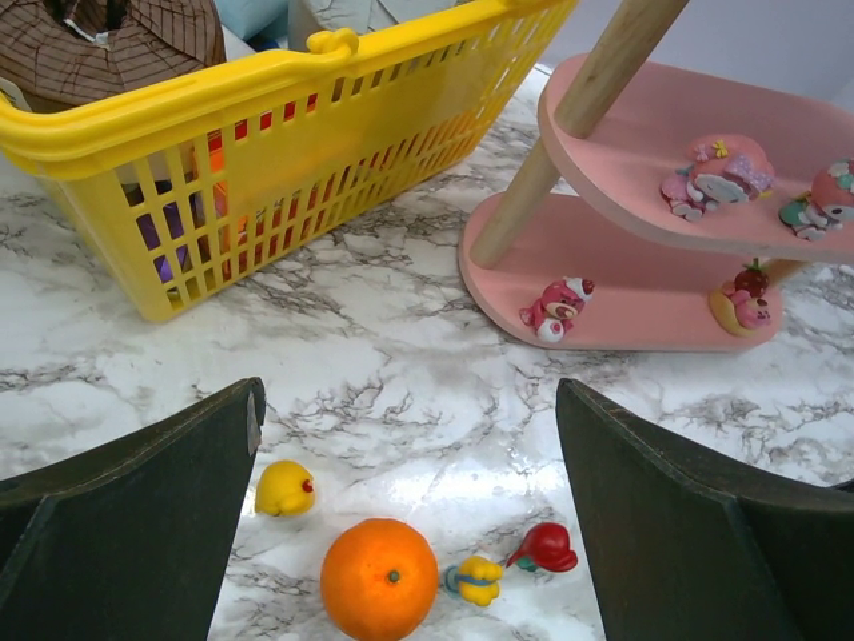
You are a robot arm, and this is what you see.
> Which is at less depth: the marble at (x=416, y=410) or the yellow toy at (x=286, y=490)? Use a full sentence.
Between the marble at (x=416, y=410) and the yellow toy at (x=286, y=490), the one that comes first in depth is the yellow toy.
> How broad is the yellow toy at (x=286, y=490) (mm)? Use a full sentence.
The real width of the yellow toy at (x=286, y=490) is roughly 37mm.
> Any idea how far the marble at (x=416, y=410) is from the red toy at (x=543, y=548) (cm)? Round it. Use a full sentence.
The direct distance between the marble at (x=416, y=410) and the red toy at (x=543, y=548) works out to 15cm.
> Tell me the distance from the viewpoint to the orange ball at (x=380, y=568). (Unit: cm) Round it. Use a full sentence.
The distance between the lens and the orange ball at (x=380, y=568) is 32cm.
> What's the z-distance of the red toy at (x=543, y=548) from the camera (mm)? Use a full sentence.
Measured from the camera, the red toy at (x=543, y=548) is 376mm away.
